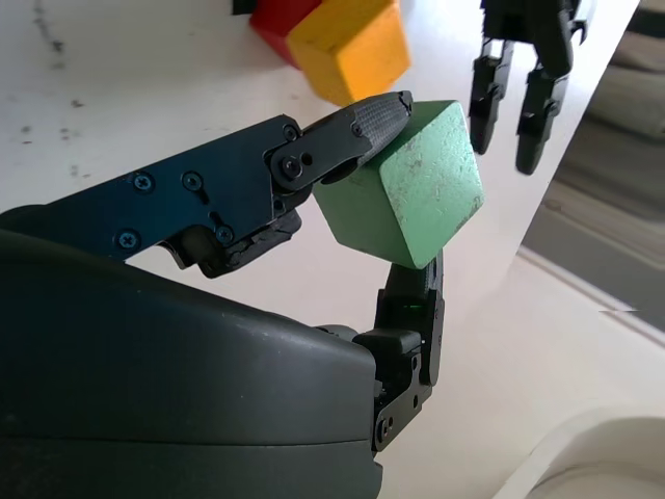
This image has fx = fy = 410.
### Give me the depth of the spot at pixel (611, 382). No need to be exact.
1.1 m

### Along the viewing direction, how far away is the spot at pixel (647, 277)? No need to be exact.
2.1 m

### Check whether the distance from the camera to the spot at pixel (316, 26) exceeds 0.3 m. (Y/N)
N

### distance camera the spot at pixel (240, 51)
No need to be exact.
0.3 m

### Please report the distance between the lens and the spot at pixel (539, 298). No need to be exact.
1.5 m

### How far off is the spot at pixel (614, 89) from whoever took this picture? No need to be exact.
2.1 m

